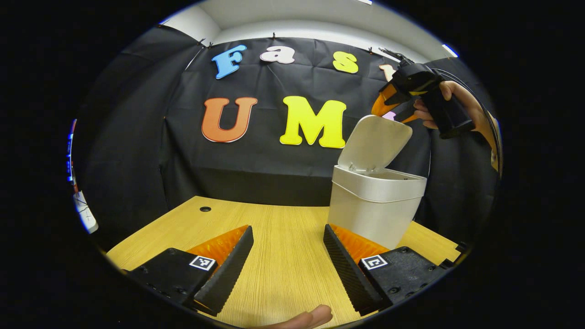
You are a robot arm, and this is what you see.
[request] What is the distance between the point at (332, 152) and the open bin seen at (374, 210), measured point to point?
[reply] ~55.2 centimeters
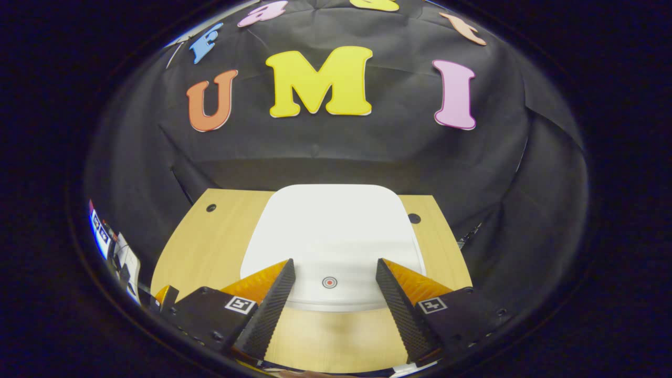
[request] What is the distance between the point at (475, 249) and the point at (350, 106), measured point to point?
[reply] ~103.2 centimeters
